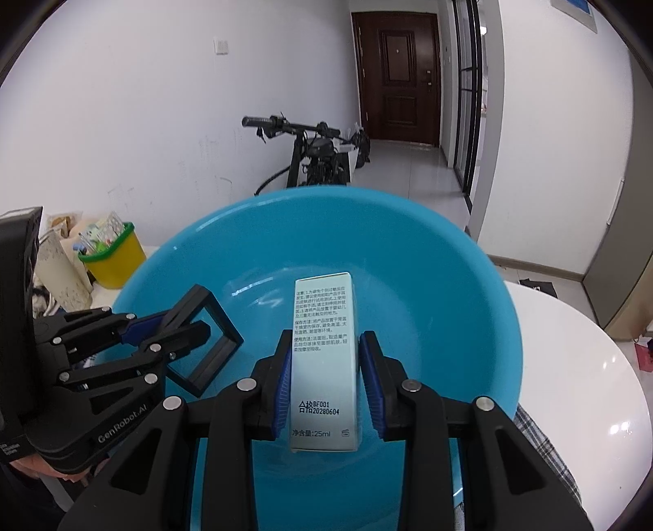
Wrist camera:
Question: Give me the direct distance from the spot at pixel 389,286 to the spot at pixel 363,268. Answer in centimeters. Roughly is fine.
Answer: ~4 centimeters

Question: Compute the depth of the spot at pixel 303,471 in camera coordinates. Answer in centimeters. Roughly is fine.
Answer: ~14 centimeters

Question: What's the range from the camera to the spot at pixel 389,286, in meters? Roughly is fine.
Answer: ~0.26 meters

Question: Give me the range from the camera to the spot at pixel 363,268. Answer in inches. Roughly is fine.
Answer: ~11 inches

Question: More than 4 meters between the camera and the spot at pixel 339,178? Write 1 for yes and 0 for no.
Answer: 0

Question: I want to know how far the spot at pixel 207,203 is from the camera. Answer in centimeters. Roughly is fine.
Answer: ~97 centimeters

